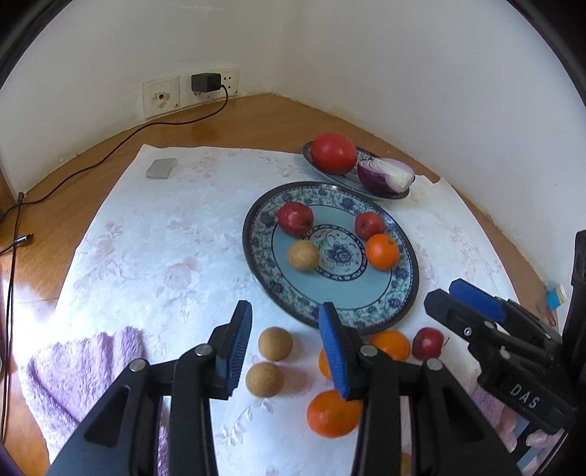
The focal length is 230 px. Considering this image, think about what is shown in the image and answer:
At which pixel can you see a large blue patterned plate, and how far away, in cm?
(366, 304), 17.9 cm

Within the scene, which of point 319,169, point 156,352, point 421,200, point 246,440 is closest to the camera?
point 246,440

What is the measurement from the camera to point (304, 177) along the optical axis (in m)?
0.29

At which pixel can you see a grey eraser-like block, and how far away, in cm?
[160, 168], 24.4 cm

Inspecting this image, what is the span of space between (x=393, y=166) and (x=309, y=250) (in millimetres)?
186

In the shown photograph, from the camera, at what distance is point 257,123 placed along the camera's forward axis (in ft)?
1.31

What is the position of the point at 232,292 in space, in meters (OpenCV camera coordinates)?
(-0.040, 0.033, 0.170)

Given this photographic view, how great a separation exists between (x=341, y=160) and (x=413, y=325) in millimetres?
217

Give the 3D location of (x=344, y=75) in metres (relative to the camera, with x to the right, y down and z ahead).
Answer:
(0.160, -0.453, 0.438)

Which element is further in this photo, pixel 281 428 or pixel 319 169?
pixel 319 169

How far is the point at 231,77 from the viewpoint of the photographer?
17.51 inches

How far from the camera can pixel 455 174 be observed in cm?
41.3

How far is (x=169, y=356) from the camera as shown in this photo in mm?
130

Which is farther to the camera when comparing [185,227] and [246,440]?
[185,227]

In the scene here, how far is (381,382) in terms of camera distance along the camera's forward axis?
0.190 feet

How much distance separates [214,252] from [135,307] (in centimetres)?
8.4

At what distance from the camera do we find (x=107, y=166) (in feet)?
0.83

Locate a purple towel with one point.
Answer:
(80,377)

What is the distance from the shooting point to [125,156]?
27.1 cm

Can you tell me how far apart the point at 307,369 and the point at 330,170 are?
24.4 cm
